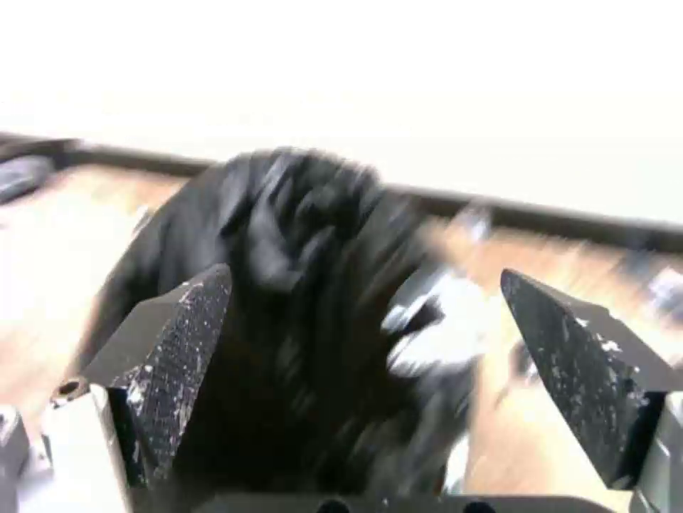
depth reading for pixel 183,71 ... 59.3 cm.
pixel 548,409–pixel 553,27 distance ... 35.4 cm.
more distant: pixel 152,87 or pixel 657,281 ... Pixel 152,87.
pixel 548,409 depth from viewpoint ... 45.4 cm.
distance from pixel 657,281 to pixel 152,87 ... 86.2 cm.
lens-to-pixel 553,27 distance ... 39.3 cm.
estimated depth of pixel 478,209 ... 59.1 cm.
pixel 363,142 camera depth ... 58.5 cm.
